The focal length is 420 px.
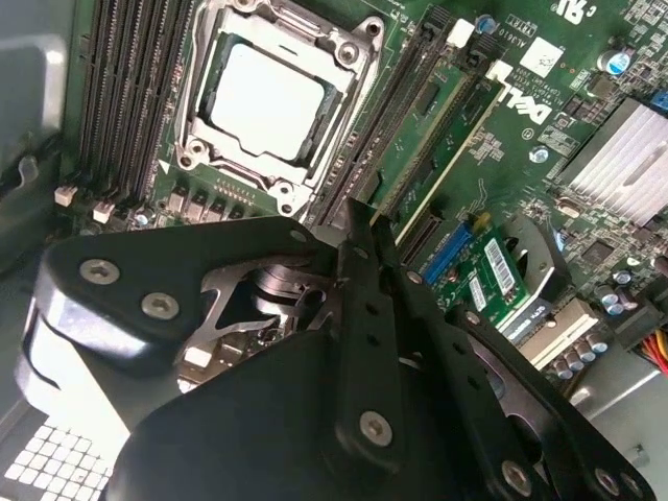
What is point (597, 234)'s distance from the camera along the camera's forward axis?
0.208m

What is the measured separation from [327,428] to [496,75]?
0.475ft

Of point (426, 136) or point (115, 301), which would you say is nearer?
point (115, 301)

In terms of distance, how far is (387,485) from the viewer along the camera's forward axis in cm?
6.4

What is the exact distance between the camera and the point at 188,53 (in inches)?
7.07

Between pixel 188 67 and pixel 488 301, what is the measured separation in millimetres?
163

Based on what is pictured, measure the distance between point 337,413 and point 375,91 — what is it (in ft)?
0.493

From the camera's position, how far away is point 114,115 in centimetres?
19.7

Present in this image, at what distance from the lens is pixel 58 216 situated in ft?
0.769

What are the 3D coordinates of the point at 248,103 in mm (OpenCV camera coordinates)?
(-37, -64, 183)

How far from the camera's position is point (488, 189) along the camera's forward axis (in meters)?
0.201

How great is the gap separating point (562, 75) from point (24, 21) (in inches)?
8.48

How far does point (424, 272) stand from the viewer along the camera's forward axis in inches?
8.99

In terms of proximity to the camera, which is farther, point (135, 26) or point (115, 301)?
point (135, 26)

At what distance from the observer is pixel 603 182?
0.181 metres

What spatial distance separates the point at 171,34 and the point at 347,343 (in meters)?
0.162

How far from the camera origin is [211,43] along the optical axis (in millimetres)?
174

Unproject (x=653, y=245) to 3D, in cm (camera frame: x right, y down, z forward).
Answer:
(16.3, -0.1, 20.8)

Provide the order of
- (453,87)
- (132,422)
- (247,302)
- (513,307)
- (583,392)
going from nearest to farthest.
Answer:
1. (132,422)
2. (247,302)
3. (513,307)
4. (453,87)
5. (583,392)

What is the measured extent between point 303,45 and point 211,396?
148 millimetres

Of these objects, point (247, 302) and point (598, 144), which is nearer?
point (247, 302)

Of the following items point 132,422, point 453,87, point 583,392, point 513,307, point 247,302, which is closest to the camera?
point 132,422

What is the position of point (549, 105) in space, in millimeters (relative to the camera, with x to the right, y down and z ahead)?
(94, -61, 178)
